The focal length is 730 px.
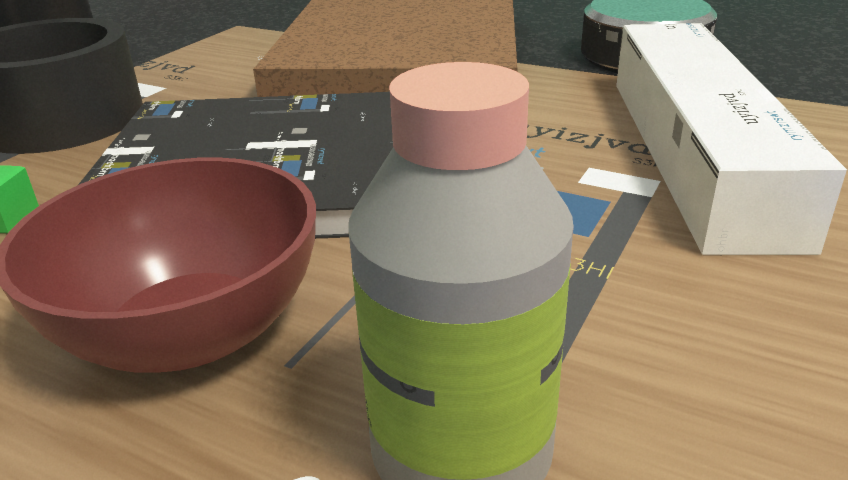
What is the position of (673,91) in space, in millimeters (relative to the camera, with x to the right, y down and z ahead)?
(116, -69, 340)

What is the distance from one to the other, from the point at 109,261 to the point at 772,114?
278 millimetres

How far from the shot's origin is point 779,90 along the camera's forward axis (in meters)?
0.442

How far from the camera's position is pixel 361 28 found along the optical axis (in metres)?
0.508

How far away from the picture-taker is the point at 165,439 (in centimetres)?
21.9

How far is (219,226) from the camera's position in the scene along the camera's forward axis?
0.289 metres

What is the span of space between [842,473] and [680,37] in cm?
27.5

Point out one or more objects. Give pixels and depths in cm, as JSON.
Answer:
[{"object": "bowl", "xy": [162, 261], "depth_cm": 28.5}, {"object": "box", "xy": [726, 145], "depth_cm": 28.9}]

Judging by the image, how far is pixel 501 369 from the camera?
166mm

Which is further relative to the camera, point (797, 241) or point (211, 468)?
point (797, 241)

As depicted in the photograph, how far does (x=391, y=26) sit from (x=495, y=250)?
390 mm

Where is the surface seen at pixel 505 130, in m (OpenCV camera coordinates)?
(0.017, -0.023, 0.150)

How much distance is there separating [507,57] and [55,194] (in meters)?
0.263

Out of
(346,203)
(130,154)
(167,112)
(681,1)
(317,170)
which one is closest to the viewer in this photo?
(346,203)

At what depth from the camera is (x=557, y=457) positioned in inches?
8.21

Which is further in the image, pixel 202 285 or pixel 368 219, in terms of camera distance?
pixel 202 285

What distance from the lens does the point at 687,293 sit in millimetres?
272

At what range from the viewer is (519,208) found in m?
0.156
